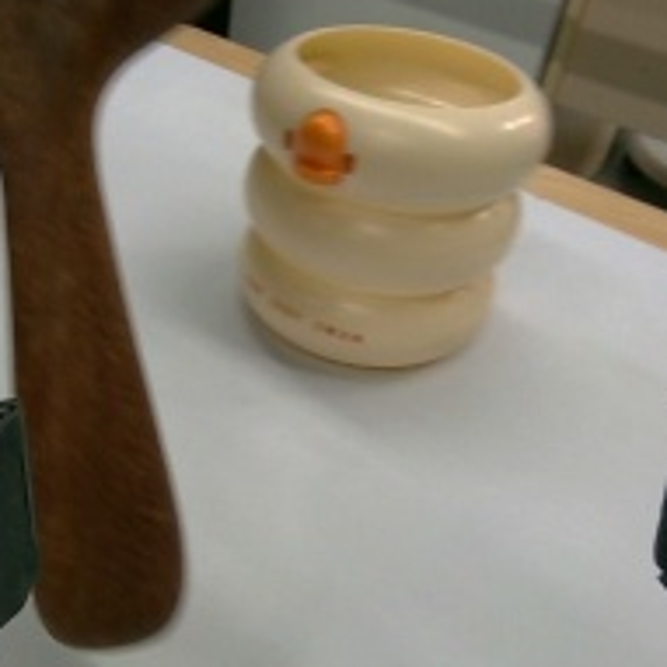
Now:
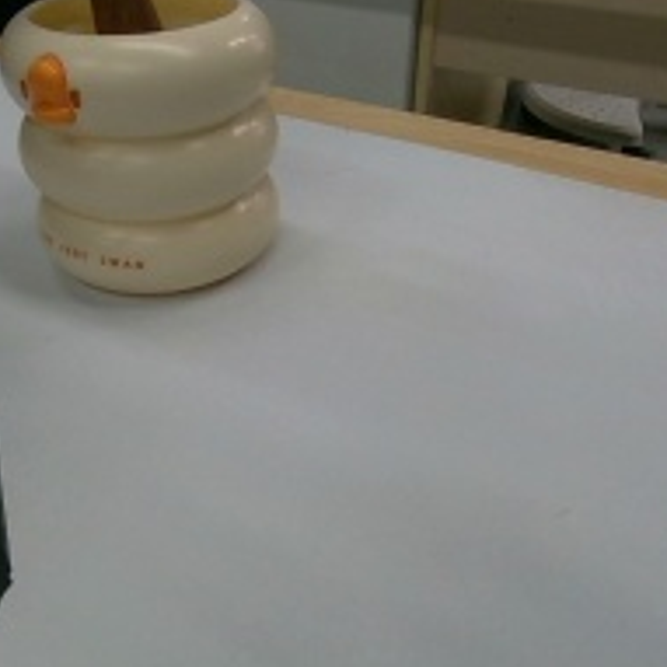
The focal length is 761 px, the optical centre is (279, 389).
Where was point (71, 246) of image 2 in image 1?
[278, 299]
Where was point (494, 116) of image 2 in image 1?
[595, 162]
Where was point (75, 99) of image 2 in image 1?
[347, 163]
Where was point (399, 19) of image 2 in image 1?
[531, 49]
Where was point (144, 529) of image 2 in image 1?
[361, 655]
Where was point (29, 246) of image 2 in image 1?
[213, 277]
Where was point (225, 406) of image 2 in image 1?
[434, 516]
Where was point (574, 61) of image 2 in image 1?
out of view
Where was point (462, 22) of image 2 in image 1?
[593, 65]
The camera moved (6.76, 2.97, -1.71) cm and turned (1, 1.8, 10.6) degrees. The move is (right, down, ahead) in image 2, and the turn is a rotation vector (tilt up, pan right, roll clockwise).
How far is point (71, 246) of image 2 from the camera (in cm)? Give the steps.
Same point in image 1: (278, 299)
Lens distortion: small
Without the rotation = (278, 299) rotated by (-1, -1.8, -10.6) degrees = (239, 316)
Parallax in x = 239 − 71 = 168 px
Pixels from centre = 239 − 279 = -40 px
Depth = (focal length × move right − pixels from centre × move ahead) ÷ parallax = (761 × 6.76 − (-40) × (-1.71)) ÷ 168 = (5144.36 − 68.4) ÷ 168 = 5075.96 ÷ 168 = 30.2 cm
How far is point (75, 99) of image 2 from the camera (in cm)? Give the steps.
Same point in image 1: (347, 163)
Lens distortion: small
Without the rotation = (347, 163) rotated by (-1, -1.8, -10.6) degrees = (282, 171)
Parallax in x = 282 − 75 = 207 px
Pixels from centre = 282 − 279 = 3 px
Depth = (focal length × move right − pixels from centre × move ahead) ÷ parallax = (761 × 6.76 − 3 × (-1.71)) ÷ 207 = (5144.36 − (-5.13)) ÷ 207 = 5149.49 ÷ 207 = 24.9 cm
